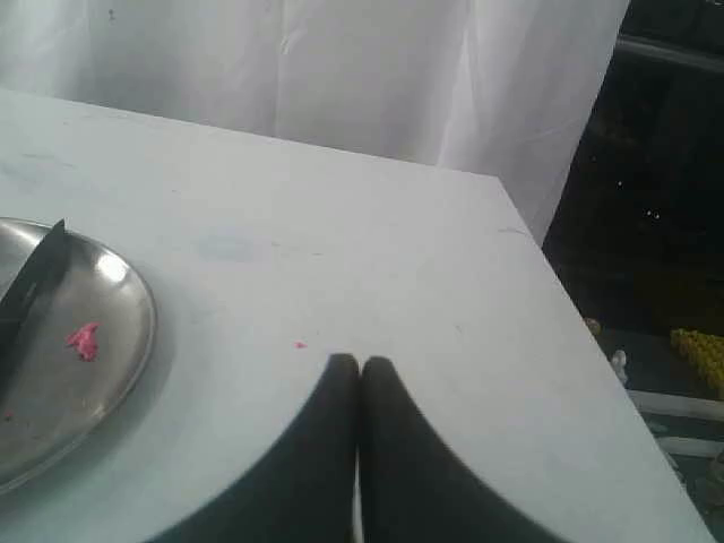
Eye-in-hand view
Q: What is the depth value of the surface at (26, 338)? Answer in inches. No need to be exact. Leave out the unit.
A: 14
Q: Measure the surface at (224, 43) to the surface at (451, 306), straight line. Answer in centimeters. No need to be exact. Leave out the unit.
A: 47
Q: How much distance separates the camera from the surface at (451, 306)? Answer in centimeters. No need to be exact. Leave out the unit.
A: 46
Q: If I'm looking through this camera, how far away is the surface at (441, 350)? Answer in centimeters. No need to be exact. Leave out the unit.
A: 41
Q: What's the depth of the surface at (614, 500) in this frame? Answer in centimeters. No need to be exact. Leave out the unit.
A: 32
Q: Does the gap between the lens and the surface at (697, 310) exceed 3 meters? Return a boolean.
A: False
